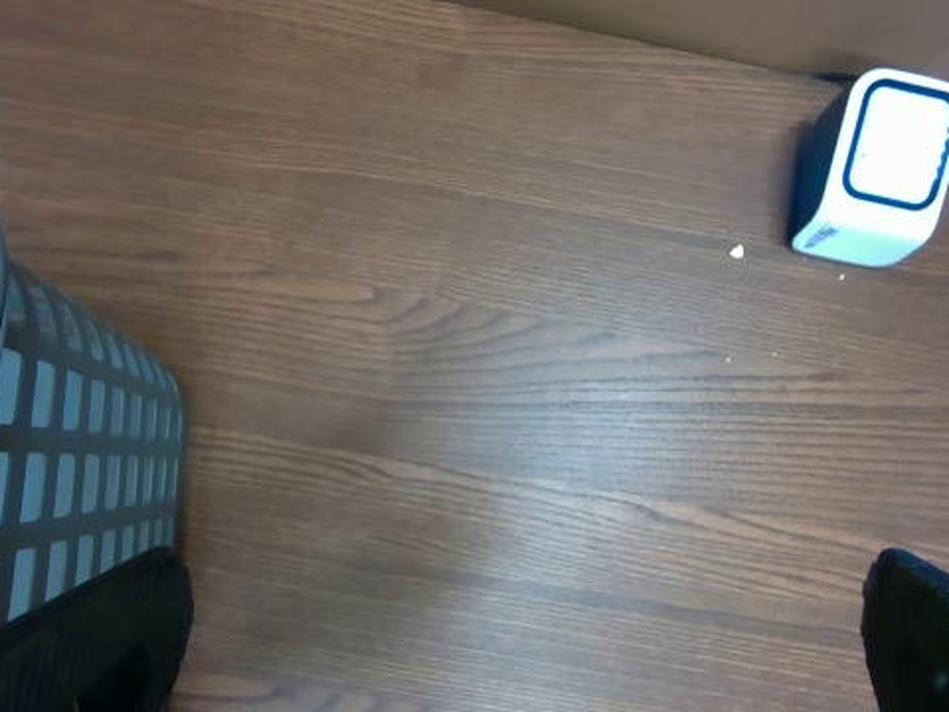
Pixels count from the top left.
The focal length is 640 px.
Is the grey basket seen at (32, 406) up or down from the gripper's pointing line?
Down
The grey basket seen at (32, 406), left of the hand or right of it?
Left
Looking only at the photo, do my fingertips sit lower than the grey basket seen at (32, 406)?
Yes
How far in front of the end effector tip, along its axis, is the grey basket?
13.7 cm
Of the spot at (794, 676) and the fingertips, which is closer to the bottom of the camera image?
The spot at (794, 676)
